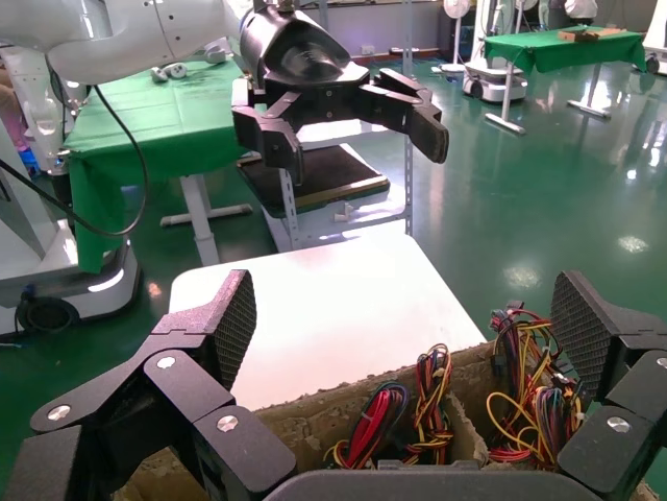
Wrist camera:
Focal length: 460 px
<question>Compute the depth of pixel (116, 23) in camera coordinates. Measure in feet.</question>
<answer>1.7 ft</answer>
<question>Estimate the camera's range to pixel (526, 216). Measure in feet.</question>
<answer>8.3 ft</answer>
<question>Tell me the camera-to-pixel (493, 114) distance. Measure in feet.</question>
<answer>13.4 ft</answer>
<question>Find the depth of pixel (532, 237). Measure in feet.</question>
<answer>7.7 ft</answer>
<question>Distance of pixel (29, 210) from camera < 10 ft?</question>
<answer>yes</answer>
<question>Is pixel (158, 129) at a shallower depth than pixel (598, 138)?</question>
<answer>yes</answer>
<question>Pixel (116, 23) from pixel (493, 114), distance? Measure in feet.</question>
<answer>13.4 ft</answer>
